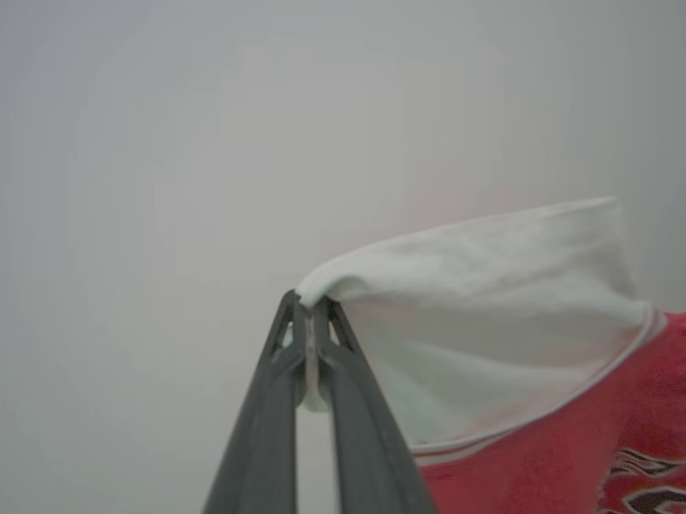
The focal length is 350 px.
What is the distance between the camera and point x=394, y=43? Reply in plain English.
30.4 cm.
how far away is point x=446, y=146 from the camera in this shot
Reply in plain English.
Around 32.1 cm.
Tell which is farther away: point x=30, y=146 or point x=579, y=70. Reply in plain English.
Point x=579, y=70 is the more distant one.
From where this photo was taken, how far away is point x=60, y=315? Reply in plain English.
Estimated at 29.0 cm.
